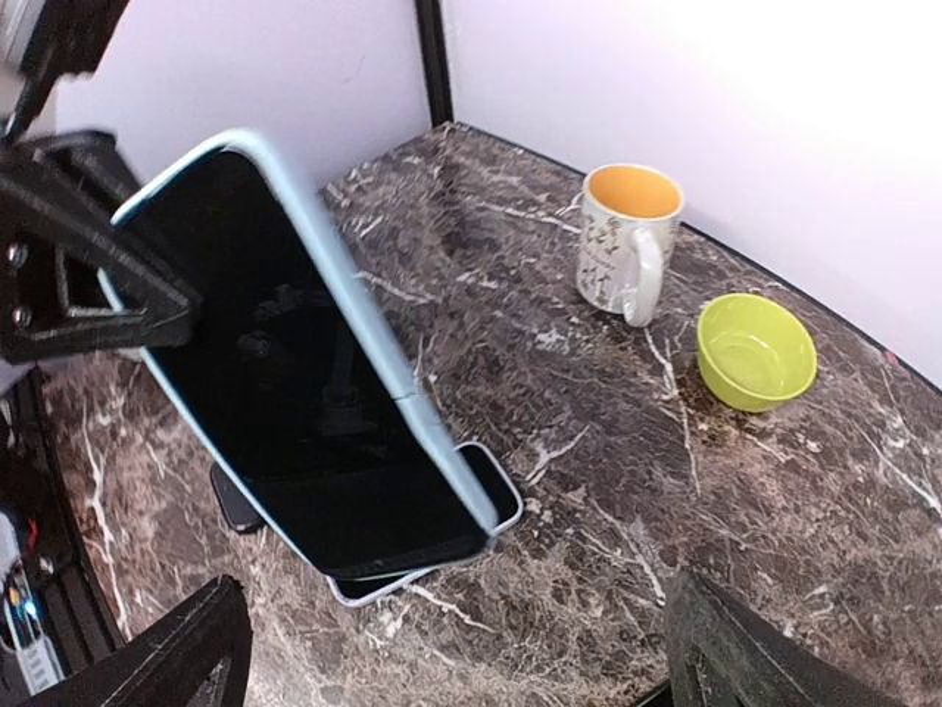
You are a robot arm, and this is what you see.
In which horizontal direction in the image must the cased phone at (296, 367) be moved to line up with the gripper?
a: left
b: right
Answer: b
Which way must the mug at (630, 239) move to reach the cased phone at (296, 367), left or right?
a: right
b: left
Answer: b
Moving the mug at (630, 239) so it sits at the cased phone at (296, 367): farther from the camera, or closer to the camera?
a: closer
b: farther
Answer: a
